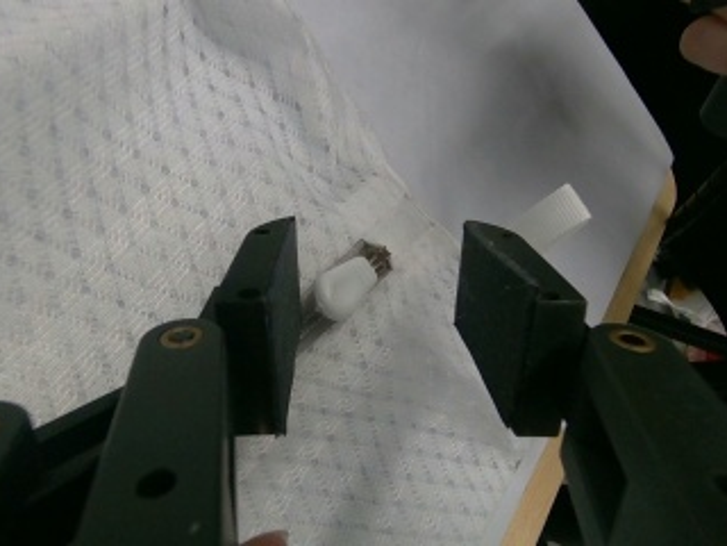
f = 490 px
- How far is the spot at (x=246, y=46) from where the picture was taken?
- ~127 millimeters
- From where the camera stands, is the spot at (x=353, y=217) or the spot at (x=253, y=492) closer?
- The spot at (x=253, y=492)
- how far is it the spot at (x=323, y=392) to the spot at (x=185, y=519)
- ~72 millimeters
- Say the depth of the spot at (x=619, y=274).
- ~213 millimeters
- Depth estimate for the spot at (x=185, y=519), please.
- ~48 millimeters
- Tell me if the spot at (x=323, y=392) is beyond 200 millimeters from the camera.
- No
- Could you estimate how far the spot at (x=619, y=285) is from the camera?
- ~219 millimeters
